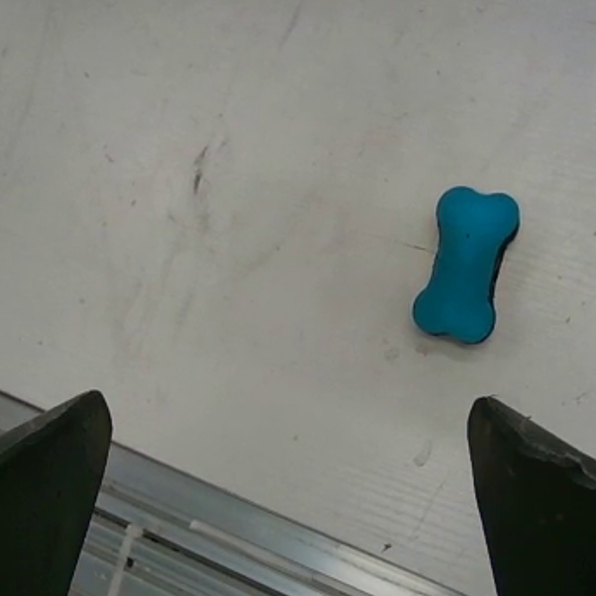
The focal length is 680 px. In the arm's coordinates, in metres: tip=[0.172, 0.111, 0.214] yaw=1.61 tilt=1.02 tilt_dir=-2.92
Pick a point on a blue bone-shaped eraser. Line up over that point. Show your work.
Blue bone-shaped eraser: at (465, 264)
Spot straight below the gripper: (419, 407)
Offset right in the picture ≈ 0.027 m
Offset up in the picture ≈ 0.068 m
Picture right, in the arm's axes = (cos(yaw), sin(yaw)) = (cos(1.61), sin(1.61)) = (-0.039, 0.999)
Picture up, in the arm's axes = (-sin(yaw), cos(yaw)) = (-0.999, -0.039)
Move = offset right × picture right + offset up × picture up = 0.027 × (-0.039, 0.999) + 0.068 × (-0.999, -0.039) = (-0.069, 0.024) m
Target = tip + move = (0.172, 0.111) + (-0.069, 0.024) = (0.103, 0.135) m
Length of the move = √((-0.069)² + 0.024²) = 0.073 m
Already lined up (within 0.02 m)? 0.073 ≥ 0.02, so no
